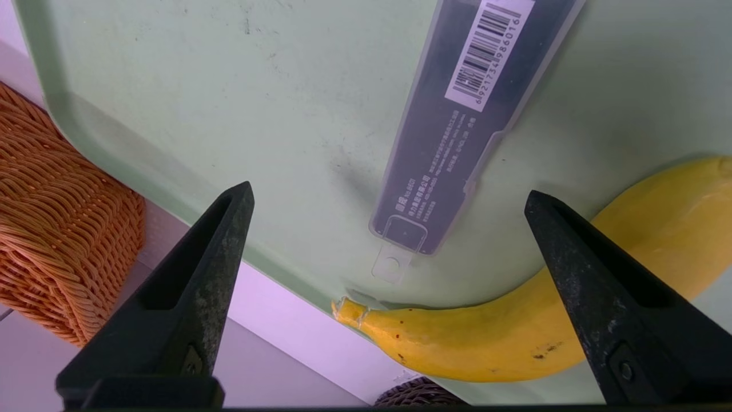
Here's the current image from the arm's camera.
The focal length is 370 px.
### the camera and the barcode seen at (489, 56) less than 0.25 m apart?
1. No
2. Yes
2. Yes

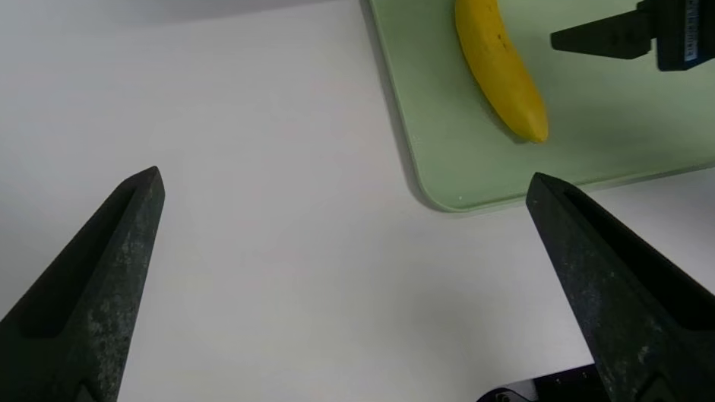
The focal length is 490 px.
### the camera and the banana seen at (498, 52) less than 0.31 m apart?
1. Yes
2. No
2. No

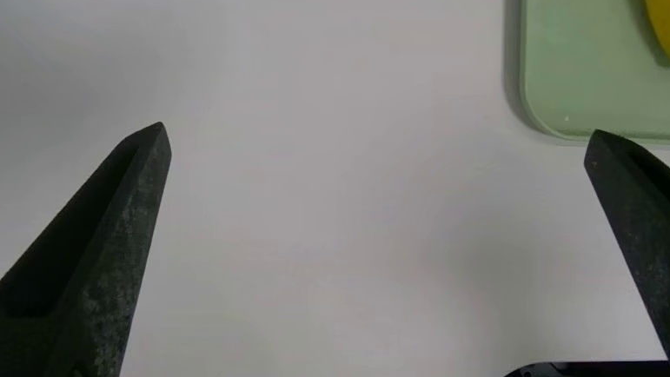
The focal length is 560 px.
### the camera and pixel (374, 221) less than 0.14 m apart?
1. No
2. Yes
1. No

